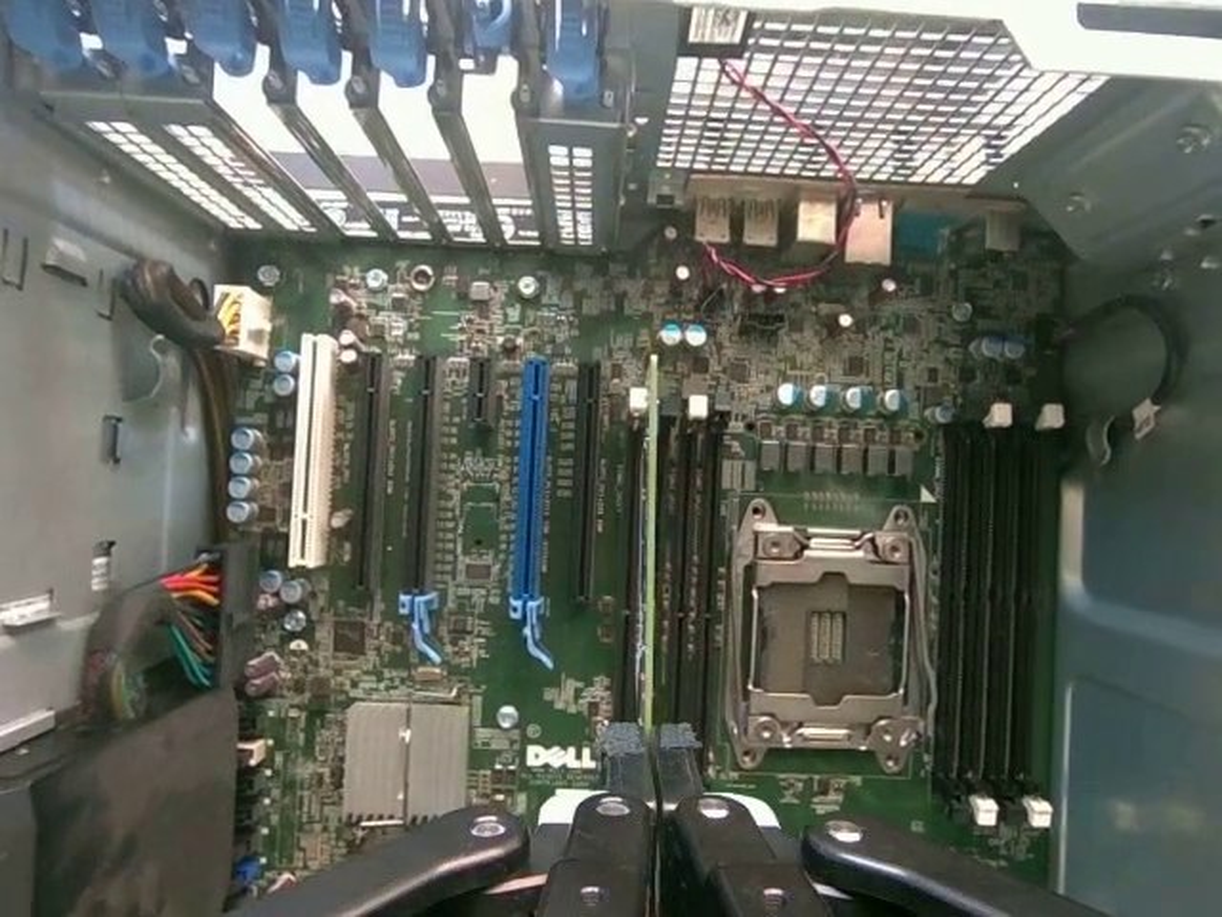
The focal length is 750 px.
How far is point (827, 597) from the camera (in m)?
0.288
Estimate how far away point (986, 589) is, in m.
0.292
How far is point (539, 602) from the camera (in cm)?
28.0
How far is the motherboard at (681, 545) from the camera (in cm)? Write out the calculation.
True span ≈ 30.3 cm
Endpoints: (260, 542), (1045, 548)
Span in the image = sqrt((1045 - 260)^2 + (548 - 542)^2) = 785 px
Distance = focal length * true span / span in the image = 750 * 30.3 / 785 = 28.9 cm
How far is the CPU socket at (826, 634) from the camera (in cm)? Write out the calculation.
True span ≈ 8.3 cm
Endpoints: (822, 747), (830, 529)
Span in the image = sqrt((830 - 822)^2 + (747 - 529)^2) = 218 px
Distance = focal length * true span / span in the image = 750 * 8.3 / 218 = 28.6 cm
